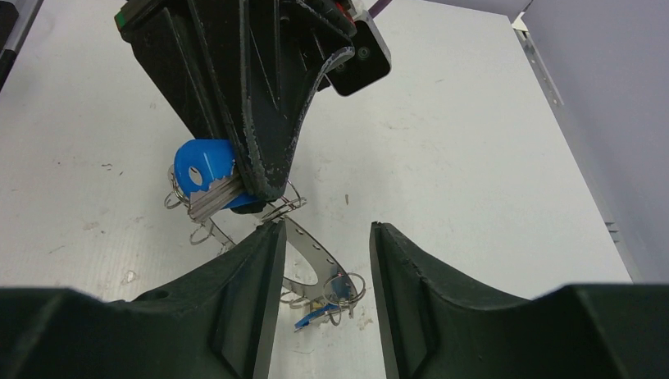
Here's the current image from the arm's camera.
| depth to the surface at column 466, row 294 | 2.9 in. |
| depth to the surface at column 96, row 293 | 11.2 in. |
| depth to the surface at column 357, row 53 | 9.0 in. |
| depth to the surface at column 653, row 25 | 18.4 in. |
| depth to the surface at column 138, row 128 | 14.3 in. |
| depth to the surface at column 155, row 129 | 14.5 in. |
